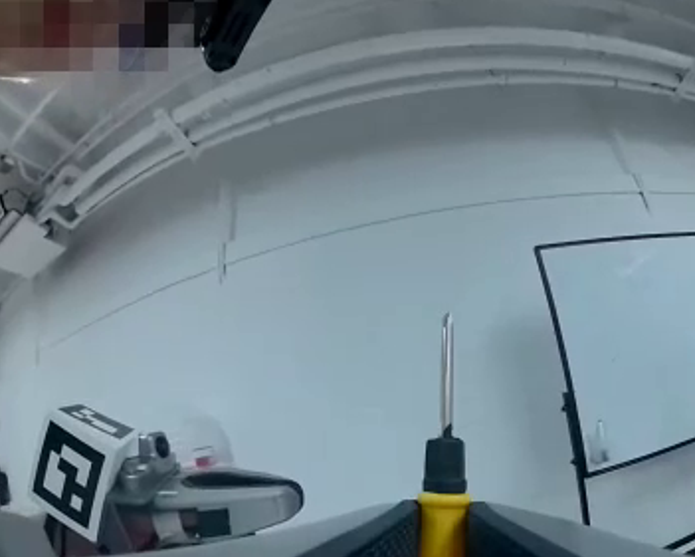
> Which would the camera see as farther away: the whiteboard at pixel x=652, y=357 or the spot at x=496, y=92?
the spot at x=496, y=92
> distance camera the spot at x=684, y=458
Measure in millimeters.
613 mm
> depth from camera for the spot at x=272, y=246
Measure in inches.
70 in
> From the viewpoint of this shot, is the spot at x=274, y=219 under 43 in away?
no
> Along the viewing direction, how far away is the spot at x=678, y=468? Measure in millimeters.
609 mm
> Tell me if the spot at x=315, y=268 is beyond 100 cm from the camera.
yes
